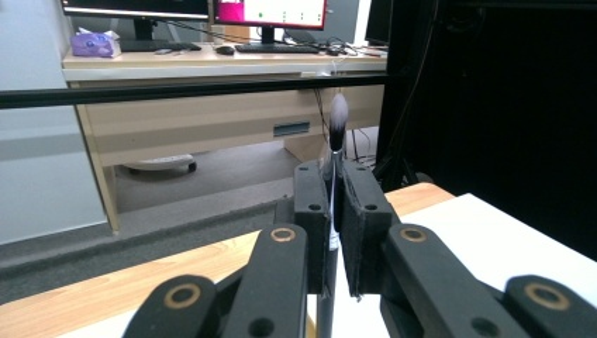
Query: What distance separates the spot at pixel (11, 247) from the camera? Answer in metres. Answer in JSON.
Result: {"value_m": 1.199}
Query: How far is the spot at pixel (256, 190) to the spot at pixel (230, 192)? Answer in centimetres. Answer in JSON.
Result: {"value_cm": 15.2}
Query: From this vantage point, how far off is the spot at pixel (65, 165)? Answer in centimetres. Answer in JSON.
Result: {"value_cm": 115.6}
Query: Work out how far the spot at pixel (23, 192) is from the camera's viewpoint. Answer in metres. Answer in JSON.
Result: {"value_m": 1.124}
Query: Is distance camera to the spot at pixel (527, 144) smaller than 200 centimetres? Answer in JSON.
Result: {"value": true}
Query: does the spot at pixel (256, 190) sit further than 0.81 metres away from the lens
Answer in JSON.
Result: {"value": true}
